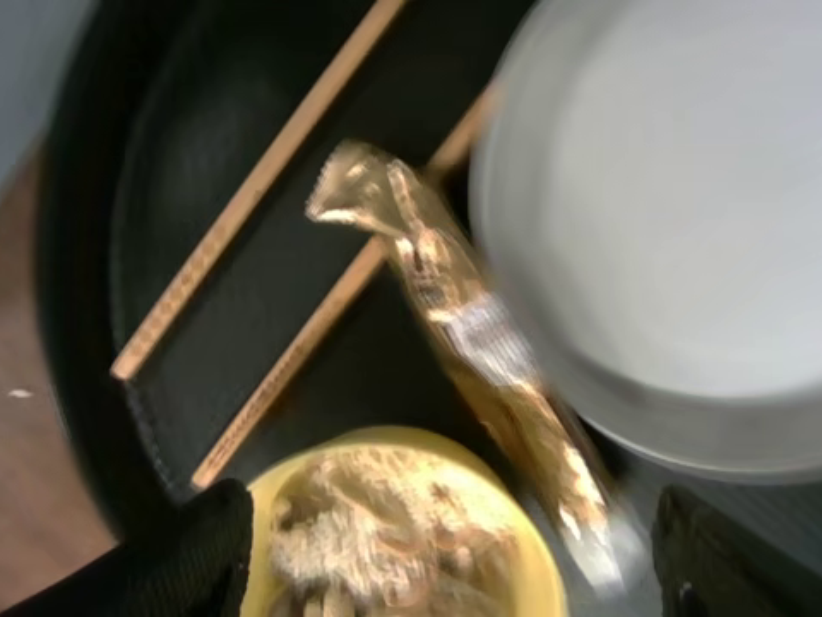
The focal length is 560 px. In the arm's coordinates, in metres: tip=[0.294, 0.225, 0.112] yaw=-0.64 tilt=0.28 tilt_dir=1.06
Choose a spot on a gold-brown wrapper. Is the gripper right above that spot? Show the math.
Gold-brown wrapper: at (454, 326)
Spot straight below the gripper: (460, 367)
Error right in the image ≈ -0.001 m
Error up in the image ≈ 0.015 m
Image right, in the arm's axes = (cos(yaw), sin(yaw)) = (cos(-0.64), sin(-0.64)) = (0.802, -0.597)
Image up, in the arm's axes = (-sin(yaw), cos(yaw)) = (0.597, 0.802)
Move = error right × image right + error up × image up = -0.001 × (0.802, -0.597) + 0.015 × (0.597, 0.802) = (0.008, 0.013) m
Target = tip + move = (0.294, 0.225) + (0.008, 0.013) = (0.302, 0.238) m
Length of the move = √(0.008² + 0.013²) = 0.015 m
Lined up (within 0.02 m)? 0.015 < 0.02, so yes
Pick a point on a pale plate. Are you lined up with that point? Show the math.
Pale plate: at (747, 223)
Spot straight below the gripper: (460, 367)
Error right in the image ≈ 0.101 m
Error up in the image ≈ 0.049 m
Image right, in the arm's axes = (cos(yaw), sin(yaw)) = (cos(-0.64), sin(-0.64)) = (0.802, -0.597)
Image up, in the arm's axes = (-sin(yaw), cos(yaw)) = (0.597, 0.802)
Move = error right × image right + error up × image up = 0.101 × (0.802, -0.597) + 0.049 × (0.597, 0.802) = (0.110, -0.021) m
Target = tip + move = (0.294, 0.225) + (0.110, -0.021) = (0.404, 0.204) m
Length of the move = √(0.110² + (-0.021)²) = 0.112 m
Lined up (within 0.02 m)? 0.112 ≥ 0.02, so no
